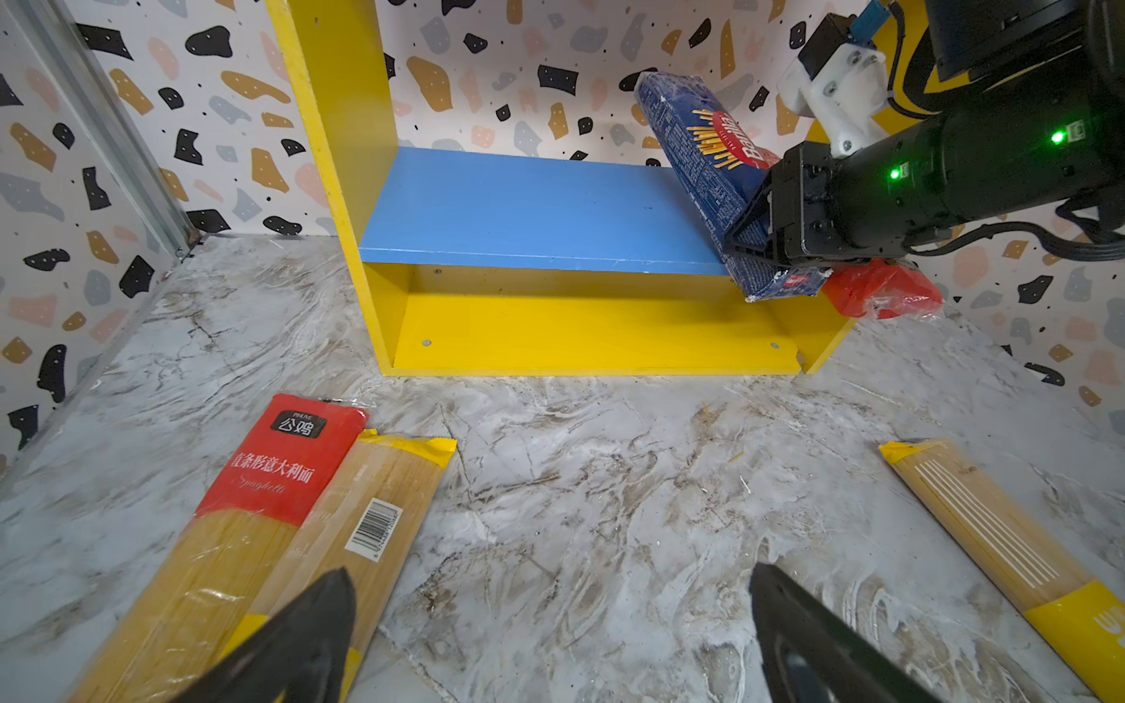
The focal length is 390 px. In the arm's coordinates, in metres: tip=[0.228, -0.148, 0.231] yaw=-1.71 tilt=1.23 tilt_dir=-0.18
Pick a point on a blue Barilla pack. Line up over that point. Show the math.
Blue Barilla pack: at (720, 167)
Where the gripper would land: below the picture
Gap right in the picture ≈ 0.150 m
Gap up in the picture ≈ 0.325 m
Picture right, in the arm's axes = (cos(yaw), sin(yaw)) = (cos(-1.71), sin(-1.71)) = (-0.139, -0.990)
Picture up, in the arm's axes = (-sin(yaw), cos(yaw)) = (0.990, -0.139)
Move = gap right × picture right + gap up × picture up = 0.150 × (-0.139, -0.990) + 0.325 × (0.990, -0.139) = (0.301, -0.194) m
Target = tip + move = (0.228, -0.148) + (0.301, -0.194) = (0.529, -0.342) m
Distance to move = √(0.301² + (-0.194)²) = 0.358 m
Lined up already (within 0.02 m)? 0.358 ≥ 0.02, so no
